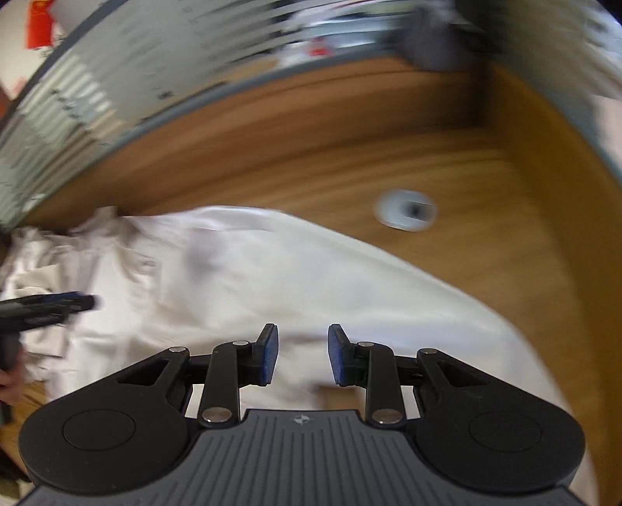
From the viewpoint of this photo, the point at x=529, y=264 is 24.2 centimeters away.
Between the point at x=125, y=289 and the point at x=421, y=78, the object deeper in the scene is the point at x=125, y=289.
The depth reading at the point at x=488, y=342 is 21.8 centimeters.
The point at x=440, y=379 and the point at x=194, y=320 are 29.9 centimeters apart.
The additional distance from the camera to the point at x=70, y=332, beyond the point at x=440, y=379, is 31.8 centimeters.
